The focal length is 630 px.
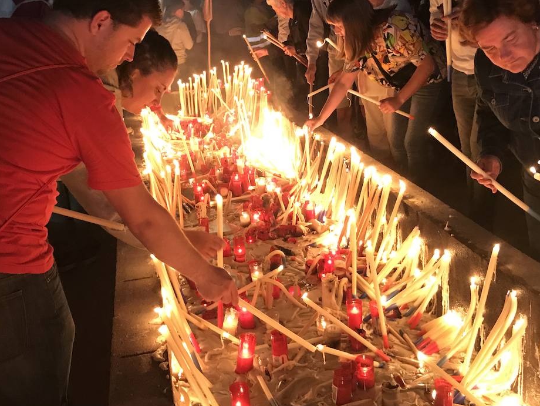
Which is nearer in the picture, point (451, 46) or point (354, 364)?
point (354, 364)

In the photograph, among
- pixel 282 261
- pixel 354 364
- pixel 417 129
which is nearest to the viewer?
pixel 354 364

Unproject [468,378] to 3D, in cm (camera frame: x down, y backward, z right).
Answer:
(64, -234, 73)

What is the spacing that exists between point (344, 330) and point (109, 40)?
150 cm

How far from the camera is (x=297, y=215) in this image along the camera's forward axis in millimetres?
4105

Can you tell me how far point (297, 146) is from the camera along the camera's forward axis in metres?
4.85

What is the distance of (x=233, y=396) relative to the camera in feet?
8.00

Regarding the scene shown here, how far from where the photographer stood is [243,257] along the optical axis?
3.62 metres

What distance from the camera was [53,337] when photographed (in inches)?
83.0

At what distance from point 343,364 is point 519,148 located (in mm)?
1374

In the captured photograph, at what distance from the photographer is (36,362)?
2067mm

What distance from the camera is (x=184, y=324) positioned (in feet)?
8.36

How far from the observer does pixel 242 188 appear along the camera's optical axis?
4.73 meters

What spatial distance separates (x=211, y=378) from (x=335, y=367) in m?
0.53

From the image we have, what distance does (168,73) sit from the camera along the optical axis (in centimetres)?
333

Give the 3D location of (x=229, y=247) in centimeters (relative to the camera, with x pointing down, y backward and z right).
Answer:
(27, -381, -24)

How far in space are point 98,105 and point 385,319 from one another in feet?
5.77

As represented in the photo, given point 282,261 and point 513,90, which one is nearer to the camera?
point 513,90

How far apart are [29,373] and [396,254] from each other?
180 cm

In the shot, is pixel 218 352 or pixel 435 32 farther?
pixel 435 32

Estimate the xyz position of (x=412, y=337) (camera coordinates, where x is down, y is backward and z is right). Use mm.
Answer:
(609, -2882, 649)

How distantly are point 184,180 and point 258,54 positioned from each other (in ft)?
11.1

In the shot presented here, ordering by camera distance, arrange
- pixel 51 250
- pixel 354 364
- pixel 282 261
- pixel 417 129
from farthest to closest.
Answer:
pixel 417 129 → pixel 282 261 → pixel 354 364 → pixel 51 250
